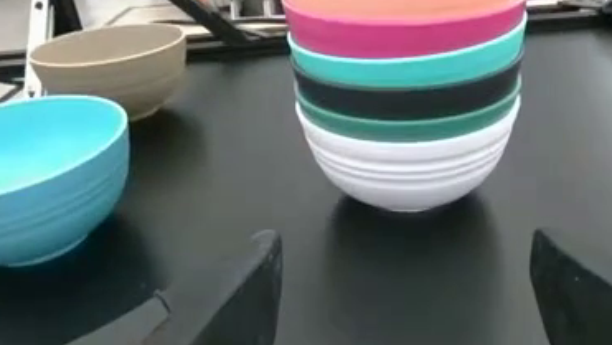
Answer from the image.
closest between the spot at pixel (602,326) and the spot at pixel (65,271):
the spot at pixel (602,326)
the spot at pixel (365,134) distance from viewpoint:
29.9 cm
the spot at pixel (403,162) distance from viewpoint:
30.1 cm
viewer distance to the spot at pixel (599,326):
7.7 cm
